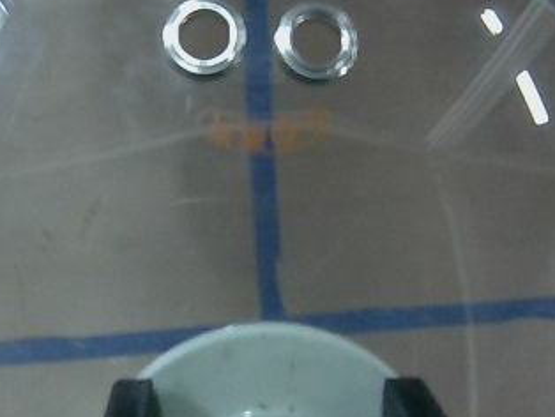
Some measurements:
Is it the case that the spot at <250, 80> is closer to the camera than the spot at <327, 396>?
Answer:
nope
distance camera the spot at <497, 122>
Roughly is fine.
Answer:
0.34 meters
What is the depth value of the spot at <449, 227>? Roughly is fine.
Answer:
0.35 meters
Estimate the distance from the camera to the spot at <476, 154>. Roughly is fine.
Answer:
0.34 meters
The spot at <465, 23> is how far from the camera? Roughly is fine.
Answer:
0.33 meters
